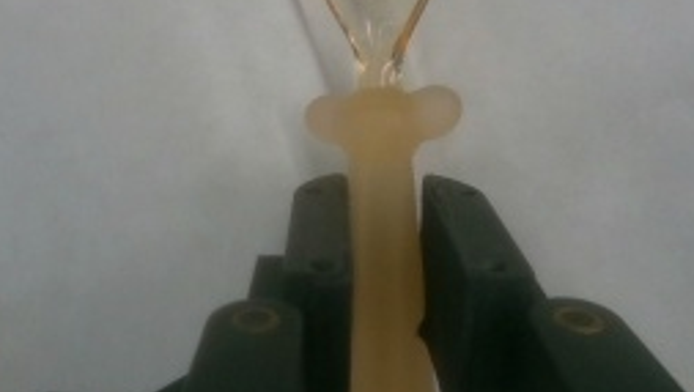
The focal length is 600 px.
Please tell me the depth of the spot at <673, 374> as seen from the camera.
12.6 centimetres.
Which one is less deep in the scene, the spot at <300, 283> or the spot at <539, 94>?
That's the spot at <300, 283>.
The spot at <83, 174> further away than the spot at <223, 333>? True or false?
true
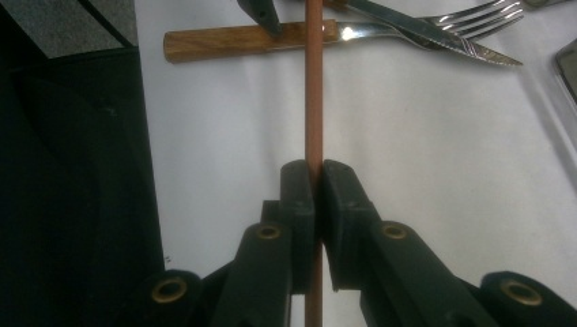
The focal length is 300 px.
Please tell me the depth of the chopstick at pixel <313, 82> as seen from the camera.
9.6 centimetres.
Which one is less deep in the scene, the spot at <89, 41> or the spot at <291, 34>?
That's the spot at <291, 34>.
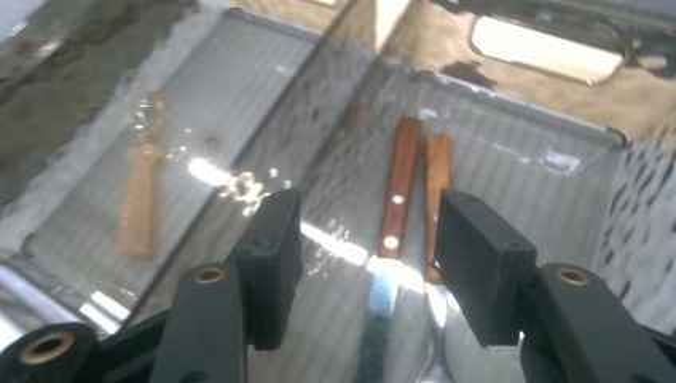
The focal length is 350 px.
Please tell me the depth of the knife at pixel <396, 192> as seen from the camera.
21.5 centimetres.
Which one is less deep in the scene, the spot at <495, 112> or the spot at <397, 281>?
That's the spot at <397, 281>.
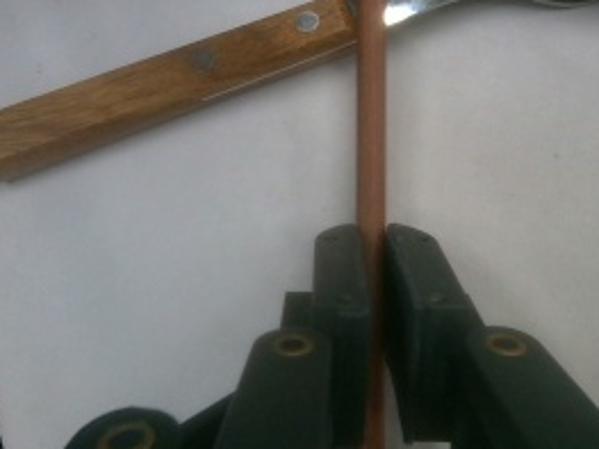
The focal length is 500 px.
Please tell me the depth of the chopstick at pixel <372, 105> as seen from the camera.
10.4 centimetres.
